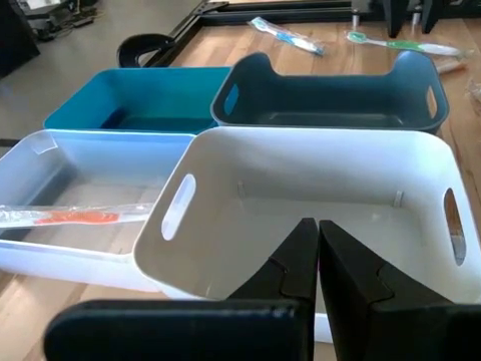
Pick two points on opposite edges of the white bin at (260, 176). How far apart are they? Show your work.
Physical span ≈ 20.4 cm
Edge pixels: (152, 212), (472, 217)
Span in the image = sqrt((472 - 152)^2 + (217 - 212)^2) = 320 px
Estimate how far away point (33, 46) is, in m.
3.067
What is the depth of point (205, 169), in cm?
27.5
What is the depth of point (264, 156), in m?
0.283
